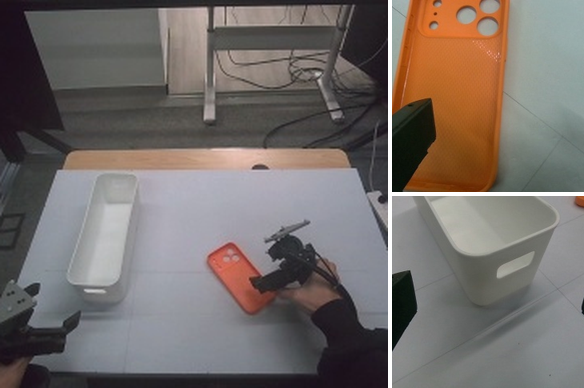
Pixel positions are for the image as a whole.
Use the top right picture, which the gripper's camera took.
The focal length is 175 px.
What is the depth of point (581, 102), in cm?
12.1
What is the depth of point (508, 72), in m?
0.13
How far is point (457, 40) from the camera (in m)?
0.14
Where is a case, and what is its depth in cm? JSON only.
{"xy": [454, 92], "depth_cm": 12.7}
